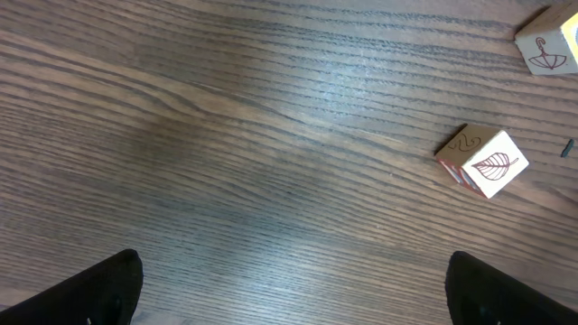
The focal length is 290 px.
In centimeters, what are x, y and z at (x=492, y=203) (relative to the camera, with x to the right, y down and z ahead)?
(14.4, 2.9, 20.6)

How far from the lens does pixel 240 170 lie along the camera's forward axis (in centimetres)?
18.8

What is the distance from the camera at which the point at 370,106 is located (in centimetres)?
18.4

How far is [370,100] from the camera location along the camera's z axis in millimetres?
183

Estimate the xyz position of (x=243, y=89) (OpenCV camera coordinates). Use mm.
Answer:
(-28, -44, 177)

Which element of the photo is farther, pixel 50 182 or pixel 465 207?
pixel 465 207

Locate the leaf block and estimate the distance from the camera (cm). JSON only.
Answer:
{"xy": [489, 162], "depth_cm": 16.5}

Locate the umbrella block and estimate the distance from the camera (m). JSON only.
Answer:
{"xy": [546, 50], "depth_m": 0.165}

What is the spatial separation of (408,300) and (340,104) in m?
0.156

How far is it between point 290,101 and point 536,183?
183mm

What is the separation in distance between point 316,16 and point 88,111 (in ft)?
0.480

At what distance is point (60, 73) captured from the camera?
0.168m

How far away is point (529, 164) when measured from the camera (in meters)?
0.202

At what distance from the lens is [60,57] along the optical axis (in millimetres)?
166

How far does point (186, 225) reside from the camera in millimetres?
194

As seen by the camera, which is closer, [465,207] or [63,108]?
[63,108]

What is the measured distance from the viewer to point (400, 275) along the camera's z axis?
8.45 inches

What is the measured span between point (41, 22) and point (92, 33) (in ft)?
0.089
